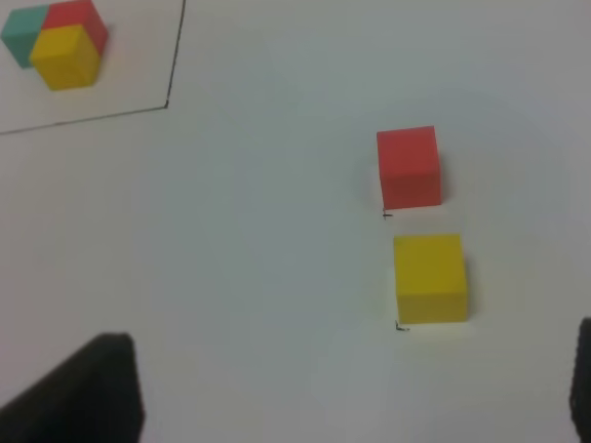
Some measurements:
If the next step is grabbing the red block at (x=408, y=161), which way, left or right in the camera image, should the gripper head?
[a] right [b] left
[a] right
Laying a cloth over one half of the frame, left or right, which half leaves the red block at (x=408, y=161) covered?
[a] left [b] right
[b] right
If this photo were rotated 180 degrees, which would then sit nearer the top edge, the yellow cube at (x=429, y=266) or the red block at (x=408, y=161)?
[a] the red block [b] the yellow cube
[b] the yellow cube
